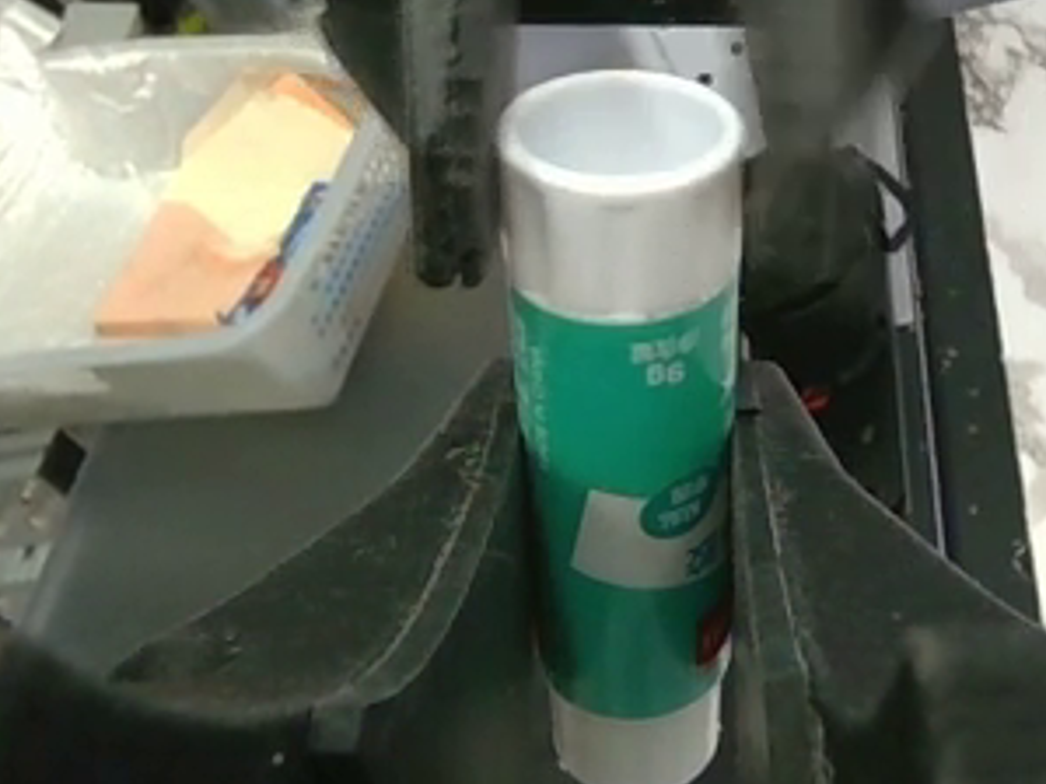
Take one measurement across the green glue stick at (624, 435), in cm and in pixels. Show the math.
Physical size ≈ 1.7 cm
Opposite edges: (526, 435), (729, 435)
Size in pixels = 729 - 526 = 203 px
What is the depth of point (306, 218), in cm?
82.5
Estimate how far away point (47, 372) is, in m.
0.744
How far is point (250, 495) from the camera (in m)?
0.755
